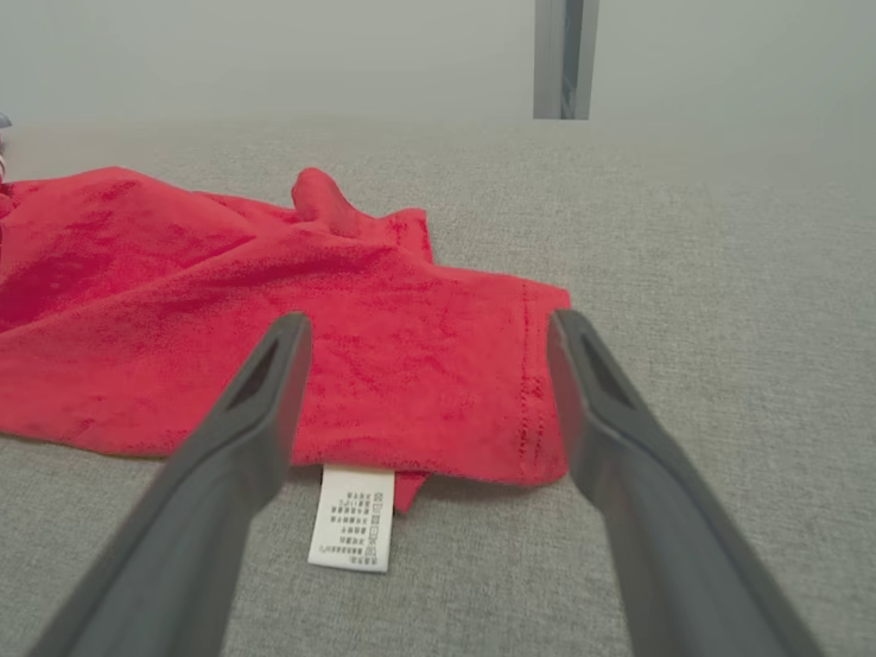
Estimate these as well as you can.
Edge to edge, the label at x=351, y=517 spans 2.3 cm.
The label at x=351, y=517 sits 17.3 cm from the camera.
